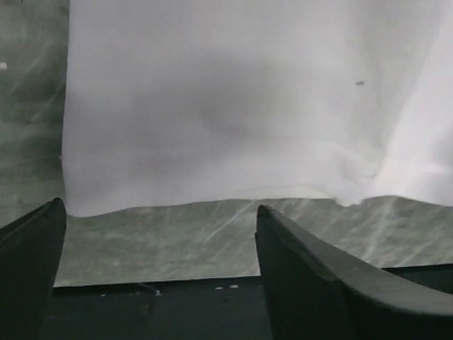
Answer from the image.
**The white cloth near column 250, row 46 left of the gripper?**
no

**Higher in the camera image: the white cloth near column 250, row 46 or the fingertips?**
the white cloth near column 250, row 46

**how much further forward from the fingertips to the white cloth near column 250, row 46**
6.2 cm

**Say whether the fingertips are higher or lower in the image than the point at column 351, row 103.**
lower

